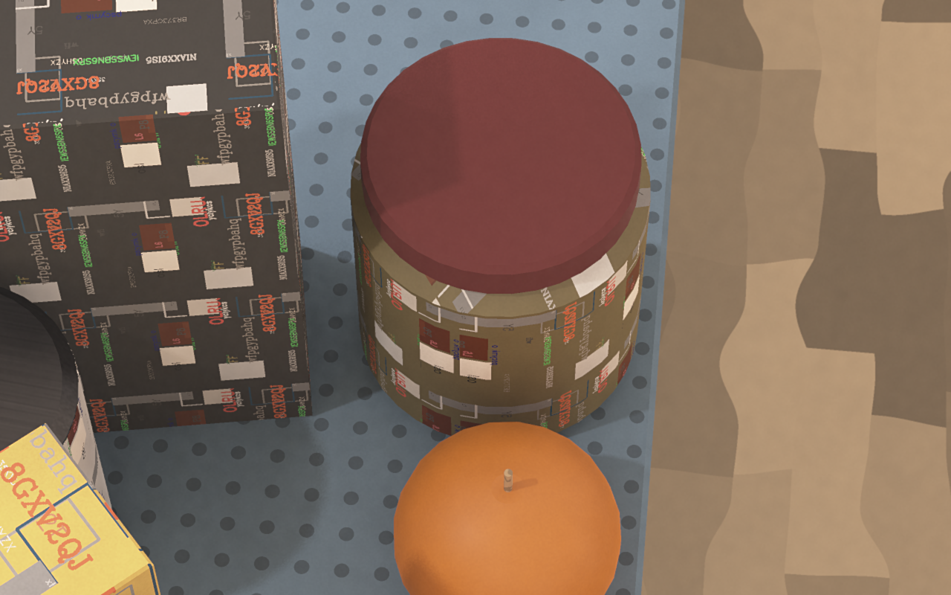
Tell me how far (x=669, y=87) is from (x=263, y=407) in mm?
185

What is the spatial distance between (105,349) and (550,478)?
14.2 centimetres

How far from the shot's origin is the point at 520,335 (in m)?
0.85

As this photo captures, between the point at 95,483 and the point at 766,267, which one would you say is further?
the point at 766,267

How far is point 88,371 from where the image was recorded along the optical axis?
88.5 cm

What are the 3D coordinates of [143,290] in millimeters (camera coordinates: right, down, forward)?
(-97, -2, 846)

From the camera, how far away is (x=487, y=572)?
2.744 feet

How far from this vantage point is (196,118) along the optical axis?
30.39 inches

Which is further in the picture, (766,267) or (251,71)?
(766,267)

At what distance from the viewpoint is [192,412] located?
35.98 inches

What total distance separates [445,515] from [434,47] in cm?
21.4

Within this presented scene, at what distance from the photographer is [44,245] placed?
32.30 inches

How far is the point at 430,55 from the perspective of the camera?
86.5cm

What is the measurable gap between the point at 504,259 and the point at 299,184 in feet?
0.51

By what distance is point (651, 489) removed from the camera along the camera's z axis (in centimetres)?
179.7

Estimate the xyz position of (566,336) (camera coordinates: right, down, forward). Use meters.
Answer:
(0.027, 0.012, 0.862)

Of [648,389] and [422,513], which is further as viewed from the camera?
[648,389]

